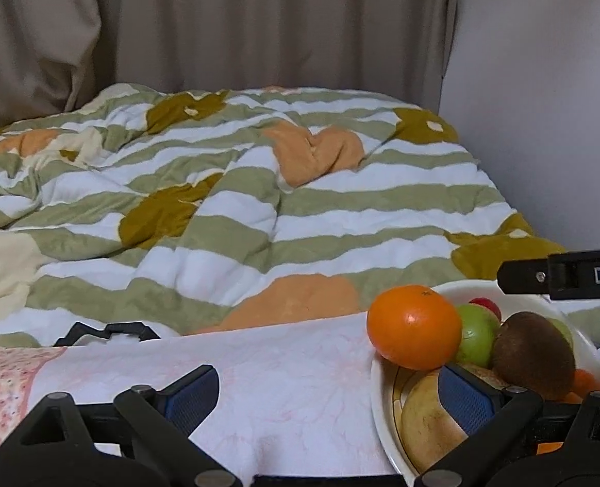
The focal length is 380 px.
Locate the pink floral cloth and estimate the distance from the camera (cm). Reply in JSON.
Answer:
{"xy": [248, 387], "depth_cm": 24.7}

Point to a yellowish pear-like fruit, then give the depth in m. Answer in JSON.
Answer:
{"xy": [428, 423], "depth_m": 0.175}

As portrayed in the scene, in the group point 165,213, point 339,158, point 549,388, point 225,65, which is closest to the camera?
point 549,388

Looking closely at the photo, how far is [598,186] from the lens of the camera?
615 millimetres

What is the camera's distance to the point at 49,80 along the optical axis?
3.160ft

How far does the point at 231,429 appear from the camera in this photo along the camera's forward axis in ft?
0.735

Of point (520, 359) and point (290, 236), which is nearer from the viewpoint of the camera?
point (520, 359)

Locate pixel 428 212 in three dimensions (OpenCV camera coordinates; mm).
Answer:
(236, -60, 687)

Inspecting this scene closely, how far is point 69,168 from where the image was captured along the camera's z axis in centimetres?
70.7

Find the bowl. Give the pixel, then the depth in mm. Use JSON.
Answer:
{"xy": [384, 418], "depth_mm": 201}

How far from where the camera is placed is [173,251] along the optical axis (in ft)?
1.764

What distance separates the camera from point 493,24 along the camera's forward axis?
0.842 meters

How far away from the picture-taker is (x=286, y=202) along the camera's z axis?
0.711 m

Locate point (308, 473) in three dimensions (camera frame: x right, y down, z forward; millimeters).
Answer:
(3, 139, 204)

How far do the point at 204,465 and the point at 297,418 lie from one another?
183mm

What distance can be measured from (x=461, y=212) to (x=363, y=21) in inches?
32.80

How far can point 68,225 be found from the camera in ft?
2.021

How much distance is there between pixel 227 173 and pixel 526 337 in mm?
592

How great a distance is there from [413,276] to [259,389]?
322 mm
